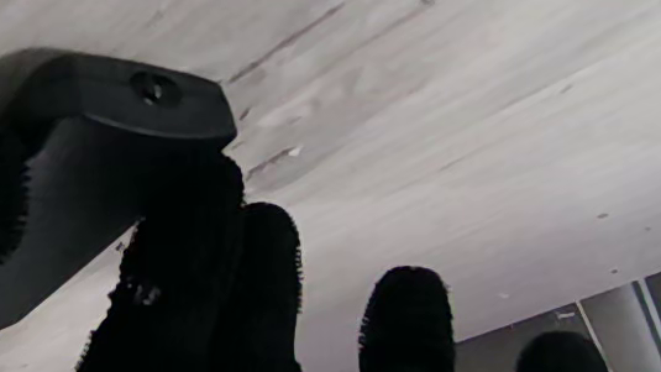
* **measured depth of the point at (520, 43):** 14.1 centimeters.
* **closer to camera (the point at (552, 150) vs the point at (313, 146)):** The point at (313, 146).
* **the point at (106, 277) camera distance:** 18.3 centimeters.
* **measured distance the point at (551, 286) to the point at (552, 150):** 18.5 centimeters.
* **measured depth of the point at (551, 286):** 36.7 centimeters.
